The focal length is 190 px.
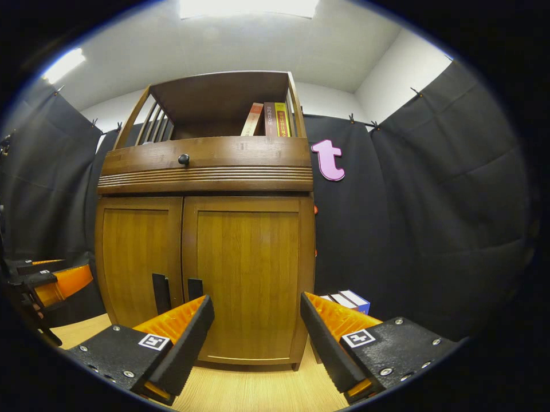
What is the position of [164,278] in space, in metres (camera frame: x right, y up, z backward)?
(-0.228, -0.175, -0.303)

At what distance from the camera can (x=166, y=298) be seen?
0.29 meters

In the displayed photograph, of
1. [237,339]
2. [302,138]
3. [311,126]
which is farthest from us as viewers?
[311,126]

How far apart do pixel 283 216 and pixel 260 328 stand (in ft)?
0.98

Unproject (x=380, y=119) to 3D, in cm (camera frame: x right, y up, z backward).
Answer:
(118.7, 105.2, -153.5)

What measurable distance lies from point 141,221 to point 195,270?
19.1cm

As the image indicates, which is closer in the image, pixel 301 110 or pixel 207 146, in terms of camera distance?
pixel 207 146

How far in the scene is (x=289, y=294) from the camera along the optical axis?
349 millimetres

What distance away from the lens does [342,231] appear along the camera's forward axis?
922 millimetres

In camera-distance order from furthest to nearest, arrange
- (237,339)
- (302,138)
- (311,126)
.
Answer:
(311,126) → (302,138) → (237,339)

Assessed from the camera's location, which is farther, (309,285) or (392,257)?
(392,257)

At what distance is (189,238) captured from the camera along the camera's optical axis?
0.36 metres

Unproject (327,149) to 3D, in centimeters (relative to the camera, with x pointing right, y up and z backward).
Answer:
(32.9, 38.6, -103.4)

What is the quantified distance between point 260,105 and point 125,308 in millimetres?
955

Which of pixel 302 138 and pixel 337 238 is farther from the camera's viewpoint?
pixel 337 238

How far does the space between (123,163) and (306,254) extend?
1.763 feet

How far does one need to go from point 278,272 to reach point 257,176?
0.24m

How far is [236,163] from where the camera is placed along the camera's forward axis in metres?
0.40

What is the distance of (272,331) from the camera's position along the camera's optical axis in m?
0.33

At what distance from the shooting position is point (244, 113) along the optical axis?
32.59 inches

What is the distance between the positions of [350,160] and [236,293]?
40.35 inches

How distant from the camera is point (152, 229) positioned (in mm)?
353

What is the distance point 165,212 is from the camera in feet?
1.20
